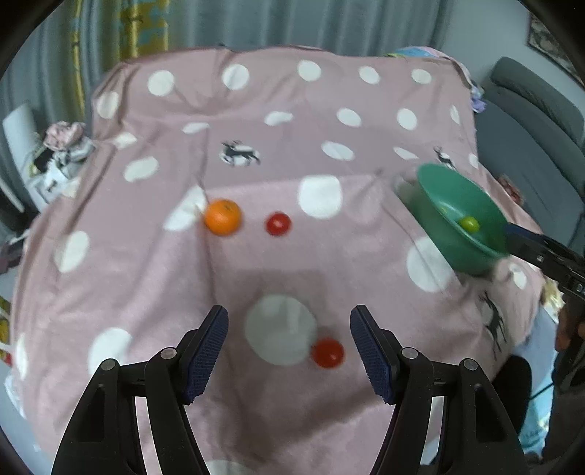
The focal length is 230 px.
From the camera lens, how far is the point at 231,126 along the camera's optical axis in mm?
450

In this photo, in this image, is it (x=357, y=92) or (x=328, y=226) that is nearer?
(x=328, y=226)

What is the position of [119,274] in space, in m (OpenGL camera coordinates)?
(-0.200, -0.030, -0.205)

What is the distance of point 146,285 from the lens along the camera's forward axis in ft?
0.65

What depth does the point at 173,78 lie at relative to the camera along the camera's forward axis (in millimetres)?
372

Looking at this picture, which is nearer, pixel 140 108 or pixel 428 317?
pixel 428 317

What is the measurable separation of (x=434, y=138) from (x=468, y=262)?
1.730 ft

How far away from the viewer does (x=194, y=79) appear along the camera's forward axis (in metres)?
0.39

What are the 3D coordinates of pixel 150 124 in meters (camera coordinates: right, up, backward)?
(-0.338, 0.303, -0.405)

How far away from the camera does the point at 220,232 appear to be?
24.3 cm

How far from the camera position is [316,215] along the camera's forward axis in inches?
11.99

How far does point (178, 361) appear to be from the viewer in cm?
6.8

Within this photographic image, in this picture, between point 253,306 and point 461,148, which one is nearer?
point 253,306

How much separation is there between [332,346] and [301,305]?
0.06m

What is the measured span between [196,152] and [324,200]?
248 mm

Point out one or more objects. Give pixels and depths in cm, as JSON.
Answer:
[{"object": "orange", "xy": [222, 216], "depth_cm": 23.8}, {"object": "small red tomato", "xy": [278, 223], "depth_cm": 26.0}, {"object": "pink dotted bedspread", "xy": [293, 256], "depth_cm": 25.8}]

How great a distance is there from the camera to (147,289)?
19.5cm

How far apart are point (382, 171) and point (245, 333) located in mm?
386
